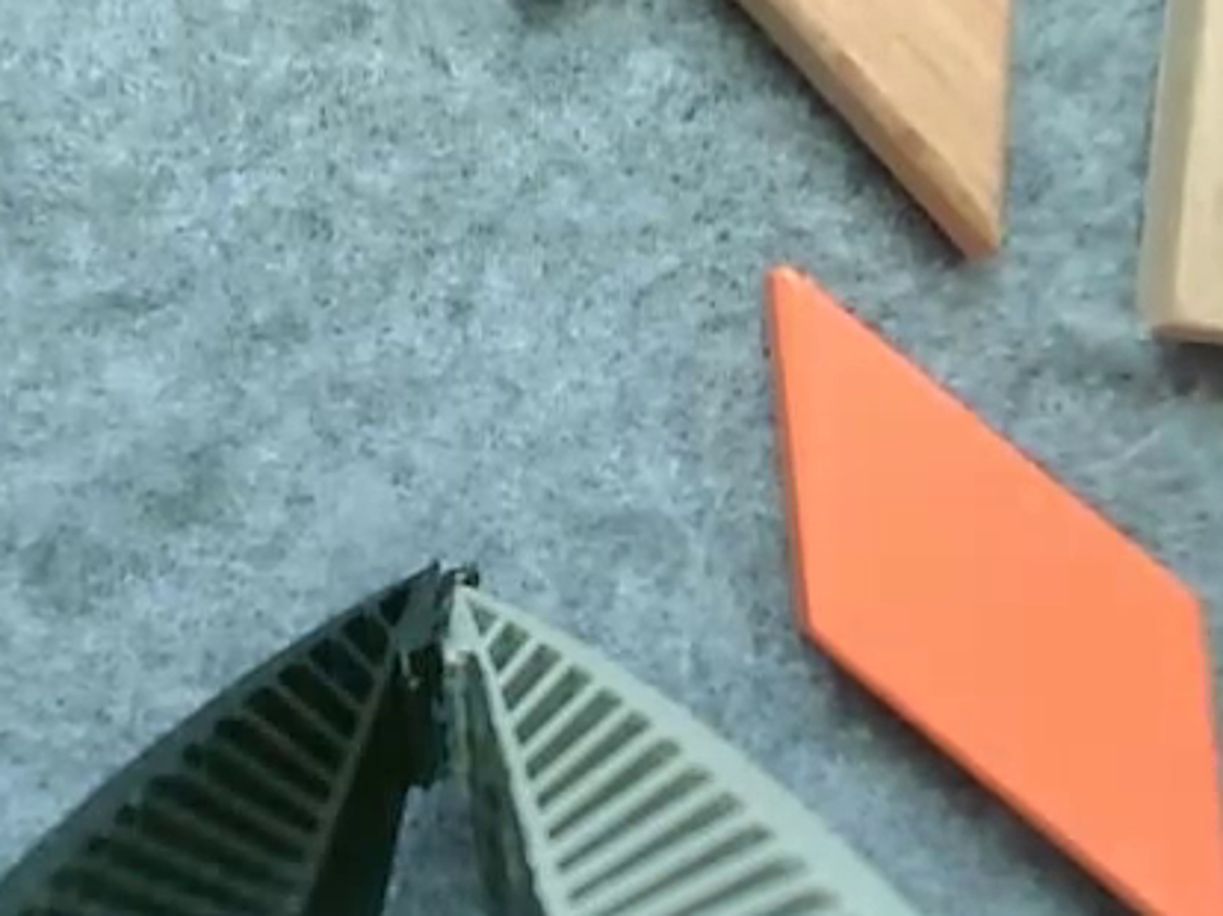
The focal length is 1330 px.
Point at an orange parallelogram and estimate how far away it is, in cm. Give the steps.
Location: (964, 583)
Endpoints: (920, 727), (1095, 515)
Apparent size = sqrt((1095 - 920)^2 + (727 - 515)^2) = 275 px
True size ≈ 2.5 cm
Distance = focal length * true size / apparent size = 1330 * 2.5 / 275 = 12.1 cm
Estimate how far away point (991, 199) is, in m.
0.123
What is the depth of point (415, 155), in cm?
13.4
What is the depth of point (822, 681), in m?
0.129
